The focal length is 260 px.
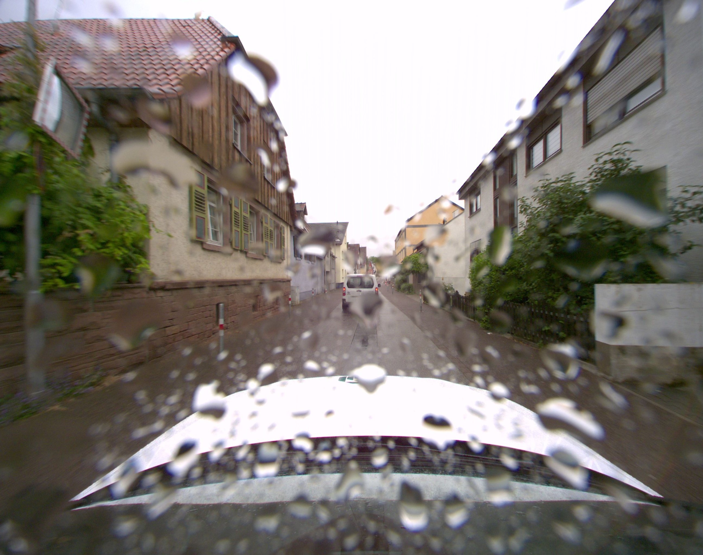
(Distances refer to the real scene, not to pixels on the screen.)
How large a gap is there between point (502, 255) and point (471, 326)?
231cm

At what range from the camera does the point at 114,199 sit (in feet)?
12.3

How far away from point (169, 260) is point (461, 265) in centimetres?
2199

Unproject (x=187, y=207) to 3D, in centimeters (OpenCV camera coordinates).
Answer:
(-345, -138, 537)

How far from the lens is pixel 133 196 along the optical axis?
379 centimetres

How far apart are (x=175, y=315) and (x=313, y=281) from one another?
55.8ft

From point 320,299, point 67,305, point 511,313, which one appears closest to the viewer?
point 67,305

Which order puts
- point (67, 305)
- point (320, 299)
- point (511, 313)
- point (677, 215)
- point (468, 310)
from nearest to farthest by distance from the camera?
point (67, 305) → point (677, 215) → point (511, 313) → point (468, 310) → point (320, 299)

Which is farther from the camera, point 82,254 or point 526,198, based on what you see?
point 526,198

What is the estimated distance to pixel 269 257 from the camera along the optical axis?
10.2 m

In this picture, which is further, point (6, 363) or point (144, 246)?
point (144, 246)

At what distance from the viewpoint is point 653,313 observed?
367cm

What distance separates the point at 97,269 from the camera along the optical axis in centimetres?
352

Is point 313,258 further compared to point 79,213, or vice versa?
point 313,258

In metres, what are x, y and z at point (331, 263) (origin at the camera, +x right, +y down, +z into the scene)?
(-3.03, -1.46, 31.93)

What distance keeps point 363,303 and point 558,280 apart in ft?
25.7

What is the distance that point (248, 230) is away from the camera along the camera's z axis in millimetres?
8093

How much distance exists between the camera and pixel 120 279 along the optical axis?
3.71 meters

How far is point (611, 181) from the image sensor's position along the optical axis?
416 cm

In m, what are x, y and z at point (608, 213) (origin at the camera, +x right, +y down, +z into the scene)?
(3.72, -0.92, 3.88)

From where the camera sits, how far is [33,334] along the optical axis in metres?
3.02

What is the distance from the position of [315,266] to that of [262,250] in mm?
13110

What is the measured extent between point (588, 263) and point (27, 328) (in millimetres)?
7582
